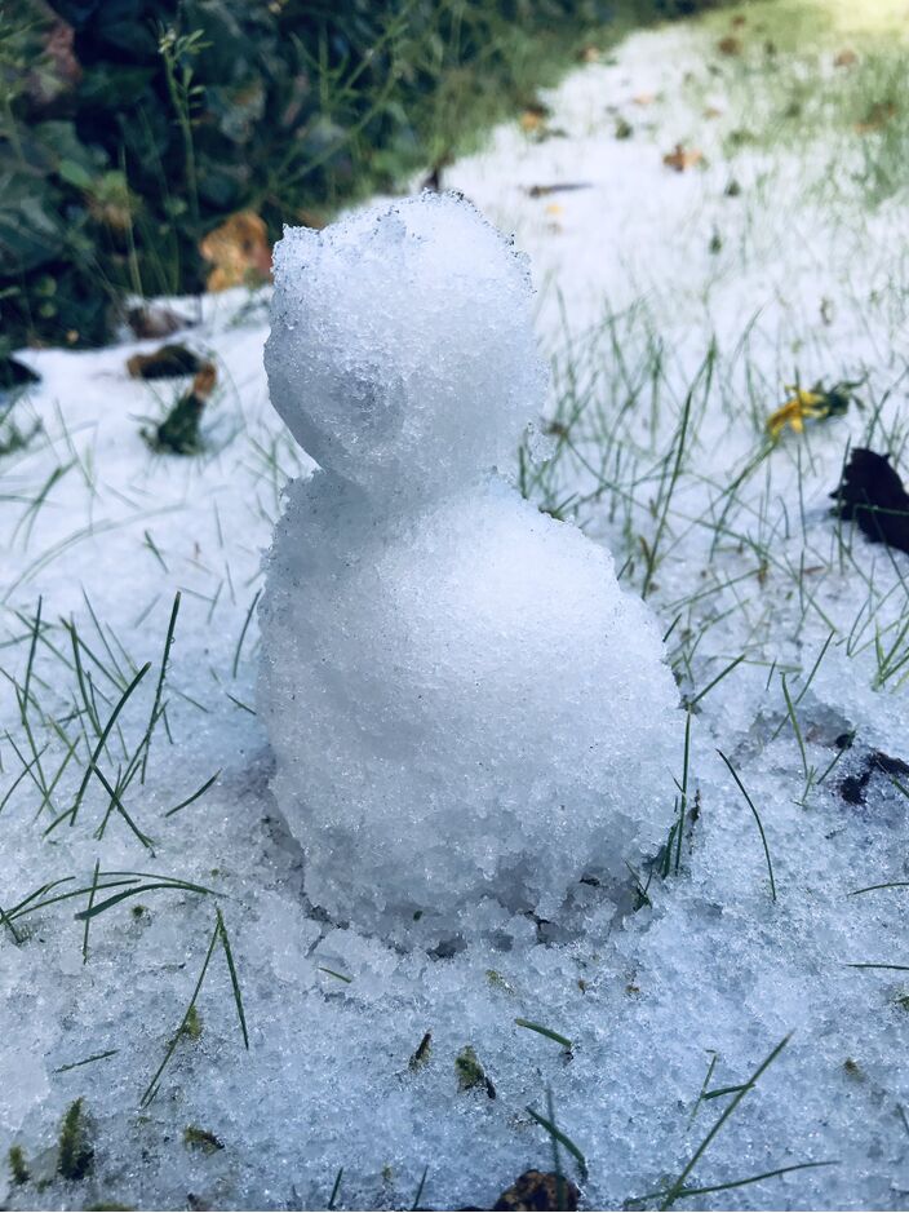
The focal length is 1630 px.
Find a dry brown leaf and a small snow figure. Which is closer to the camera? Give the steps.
Dry brown leaf: at (238, 252), depth ≈ 77.1 cm
Small snow figure: at (440, 601), depth ≈ 35.9 cm
Depths: 35.9 < 77.1
Answer: small snow figure
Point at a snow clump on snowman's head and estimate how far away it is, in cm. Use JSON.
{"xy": [406, 345], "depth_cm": 33.5}
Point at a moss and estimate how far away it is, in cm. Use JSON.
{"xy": [75, 1145], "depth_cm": 34.5}
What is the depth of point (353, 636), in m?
0.365
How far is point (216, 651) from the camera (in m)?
0.486
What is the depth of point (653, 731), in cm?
38.2
